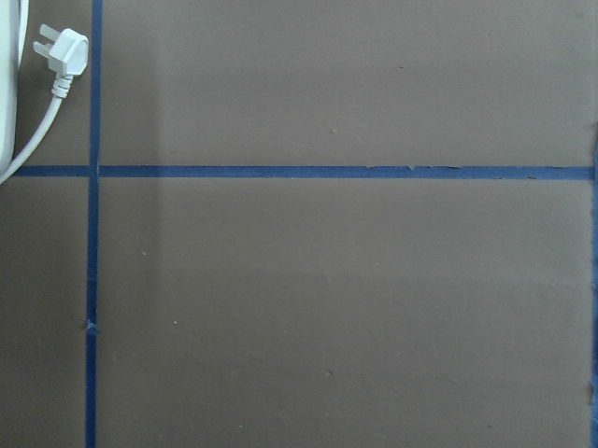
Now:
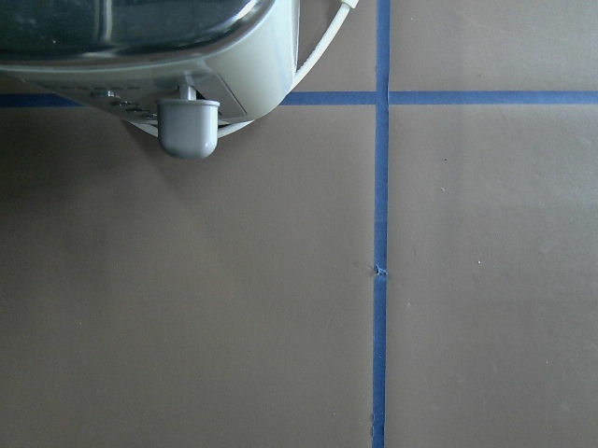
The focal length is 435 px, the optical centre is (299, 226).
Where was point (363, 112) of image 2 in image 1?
[77, 183]
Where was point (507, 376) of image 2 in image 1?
[202, 435]
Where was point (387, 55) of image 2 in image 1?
[97, 135]
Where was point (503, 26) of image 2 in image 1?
[194, 108]
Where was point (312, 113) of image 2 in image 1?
[38, 184]
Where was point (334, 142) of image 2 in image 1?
[55, 209]
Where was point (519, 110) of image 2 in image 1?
[209, 183]
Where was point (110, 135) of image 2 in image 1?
out of view
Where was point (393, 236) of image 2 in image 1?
[102, 294]
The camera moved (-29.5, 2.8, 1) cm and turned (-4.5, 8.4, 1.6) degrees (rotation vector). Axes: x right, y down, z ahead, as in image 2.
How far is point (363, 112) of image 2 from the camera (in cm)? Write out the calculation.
Same point in image 1: (77, 183)
Lens distortion: small
With the camera's turn undone = (77, 183) rotated by (4.5, -8.4, -1.6) degrees = (-16, 150)
Parallax in x = -16 − 363 = -379 px
Pixels from centre = -16 − 299 = -315 px
Depth = (focal length × move right − pixels from centre × move ahead) / parallax = (435 × (-29.5) − (-315) × 1) / (-379) = (-12832.5 − (-315)) / (-379) = -12517.5 / (-379) = 33.0 cm
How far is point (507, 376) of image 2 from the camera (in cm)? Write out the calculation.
Same point in image 1: (202, 435)
Lens distortion: small
With the camera's turn undone = (202, 435) rotated by (4.5, -8.4, -1.6) degrees = (143, 406)
Parallax in x = 143 − 507 = -364 px
Pixels from centre = 143 − 299 = -156 px
Depth = (focal length × move right − pixels from centre × move ahead) / parallax = (435 × (-29.5) − (-156) × 1) / (-364) = (-12832.5 − (-156)) / (-364) = -12676.5 / (-364) = 34.8 cm
